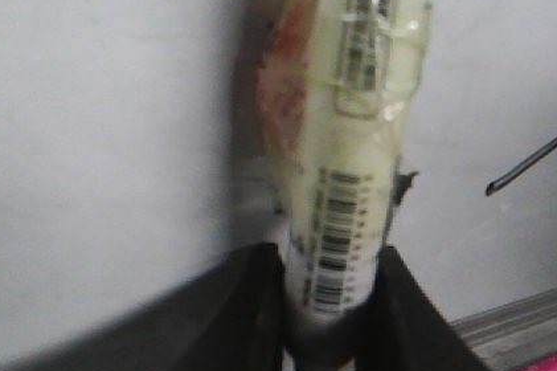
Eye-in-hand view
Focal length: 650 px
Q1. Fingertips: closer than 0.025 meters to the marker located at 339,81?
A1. nope

